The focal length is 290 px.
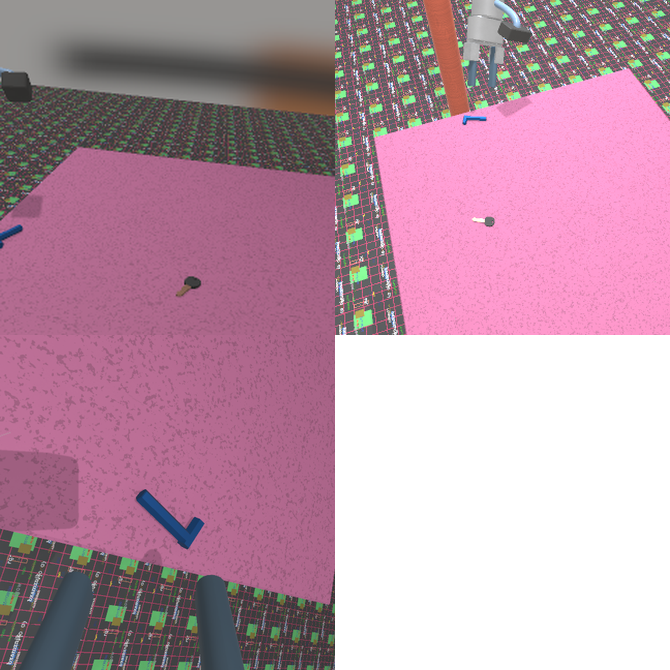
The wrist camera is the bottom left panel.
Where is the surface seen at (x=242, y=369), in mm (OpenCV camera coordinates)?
(62, -110, 240)

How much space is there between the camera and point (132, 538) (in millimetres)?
183

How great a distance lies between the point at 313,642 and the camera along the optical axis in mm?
1525

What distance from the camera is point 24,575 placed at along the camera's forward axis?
0.80 m

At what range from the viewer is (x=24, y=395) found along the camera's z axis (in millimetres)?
152

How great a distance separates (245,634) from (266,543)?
1.18 meters

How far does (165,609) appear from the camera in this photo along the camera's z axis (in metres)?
1.05

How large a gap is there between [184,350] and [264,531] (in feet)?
0.52

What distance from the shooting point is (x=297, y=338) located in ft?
0.93

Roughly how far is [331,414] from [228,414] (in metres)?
0.15

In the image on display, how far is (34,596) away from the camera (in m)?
0.82

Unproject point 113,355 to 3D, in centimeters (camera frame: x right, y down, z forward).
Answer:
(-3.4, -9.1, 17.9)

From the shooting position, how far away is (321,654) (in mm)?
1564

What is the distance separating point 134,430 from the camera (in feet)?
0.61

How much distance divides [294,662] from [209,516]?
1574 mm

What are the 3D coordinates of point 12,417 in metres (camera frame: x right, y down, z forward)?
(-0.080, -0.044, 0.149)
